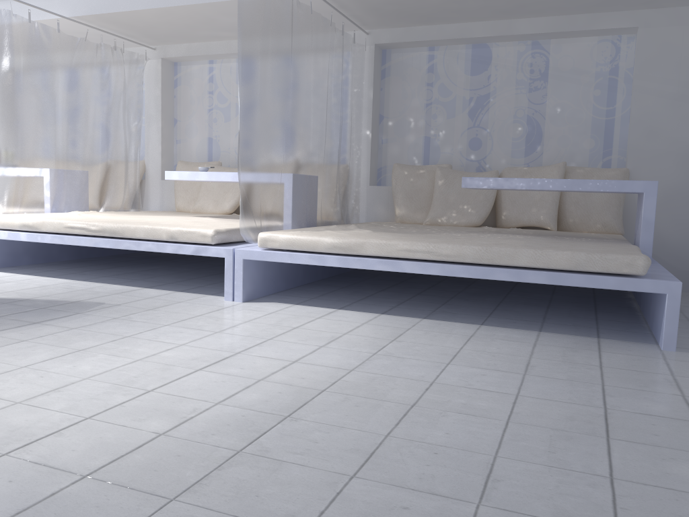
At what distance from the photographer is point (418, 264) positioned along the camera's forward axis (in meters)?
2.94

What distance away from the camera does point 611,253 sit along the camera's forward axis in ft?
8.72

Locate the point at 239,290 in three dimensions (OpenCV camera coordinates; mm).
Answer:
(-590, 179, 3342)

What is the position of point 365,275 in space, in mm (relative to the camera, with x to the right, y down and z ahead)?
(164, 133, 4628)

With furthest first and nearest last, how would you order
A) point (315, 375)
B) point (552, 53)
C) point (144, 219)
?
point (552, 53) > point (144, 219) > point (315, 375)

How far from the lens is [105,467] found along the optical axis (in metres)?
1.33

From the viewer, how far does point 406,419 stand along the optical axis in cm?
167

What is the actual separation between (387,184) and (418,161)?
335 millimetres

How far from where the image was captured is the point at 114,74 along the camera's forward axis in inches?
211

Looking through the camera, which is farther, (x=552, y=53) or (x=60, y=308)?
(x=552, y=53)

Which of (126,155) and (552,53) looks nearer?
(552,53)

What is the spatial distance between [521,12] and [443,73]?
2.68ft

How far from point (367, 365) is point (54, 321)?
1510mm

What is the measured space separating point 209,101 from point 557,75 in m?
3.24

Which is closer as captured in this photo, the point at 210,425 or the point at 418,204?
the point at 210,425

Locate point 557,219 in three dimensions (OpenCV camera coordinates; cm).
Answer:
(160, -30, 448)

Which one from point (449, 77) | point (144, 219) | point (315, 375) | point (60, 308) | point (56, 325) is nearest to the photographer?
point (315, 375)

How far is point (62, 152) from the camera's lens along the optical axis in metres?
4.96

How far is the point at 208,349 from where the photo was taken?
2.34 metres

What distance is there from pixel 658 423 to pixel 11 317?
2680 mm

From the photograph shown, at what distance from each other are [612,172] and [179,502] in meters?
4.08

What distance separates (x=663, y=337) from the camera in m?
2.56

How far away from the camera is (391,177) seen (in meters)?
5.26
